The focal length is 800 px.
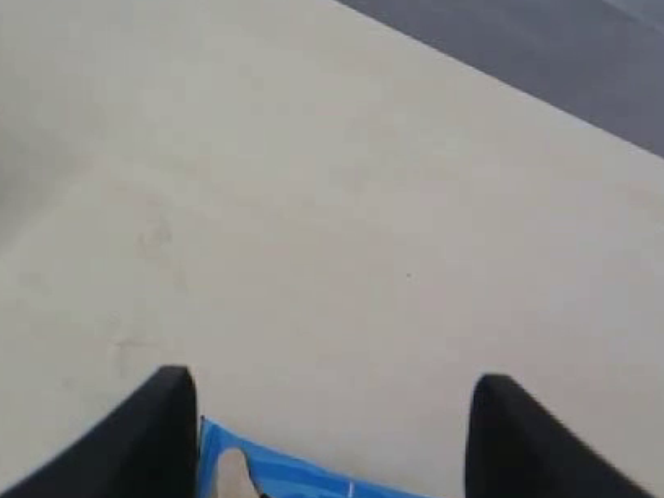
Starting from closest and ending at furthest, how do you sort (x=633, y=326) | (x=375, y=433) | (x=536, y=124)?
(x=375, y=433) → (x=633, y=326) → (x=536, y=124)

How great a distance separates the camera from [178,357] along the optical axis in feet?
1.183

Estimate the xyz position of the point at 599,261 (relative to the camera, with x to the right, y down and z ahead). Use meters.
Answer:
(0.144, 0.006, 0.439)

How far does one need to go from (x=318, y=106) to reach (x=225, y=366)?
17.3 centimetres

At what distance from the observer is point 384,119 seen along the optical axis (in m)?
0.466

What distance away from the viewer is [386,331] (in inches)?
15.32

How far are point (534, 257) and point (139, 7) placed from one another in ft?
0.896

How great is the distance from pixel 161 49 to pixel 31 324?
18.6 cm

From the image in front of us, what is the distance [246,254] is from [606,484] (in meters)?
0.319

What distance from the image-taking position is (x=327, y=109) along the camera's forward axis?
1.513 feet

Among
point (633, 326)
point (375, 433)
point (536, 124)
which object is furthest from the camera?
point (536, 124)

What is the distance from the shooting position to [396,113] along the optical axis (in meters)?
0.470

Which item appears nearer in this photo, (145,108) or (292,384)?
(292,384)

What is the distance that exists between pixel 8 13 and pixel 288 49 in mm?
162

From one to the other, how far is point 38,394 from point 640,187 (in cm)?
34.7

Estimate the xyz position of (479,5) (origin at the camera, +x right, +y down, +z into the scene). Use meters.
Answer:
(0.149, -0.247, 0.814)

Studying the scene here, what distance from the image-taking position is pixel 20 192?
15.39 inches

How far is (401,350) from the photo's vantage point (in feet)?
1.262

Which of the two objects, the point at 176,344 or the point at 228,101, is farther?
the point at 228,101

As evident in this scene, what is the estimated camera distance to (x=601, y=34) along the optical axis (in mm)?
766

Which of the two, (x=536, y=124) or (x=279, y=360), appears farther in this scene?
(x=536, y=124)

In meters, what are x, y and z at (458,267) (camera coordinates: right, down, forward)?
(0.065, 0.010, 0.418)

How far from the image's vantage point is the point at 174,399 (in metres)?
0.103
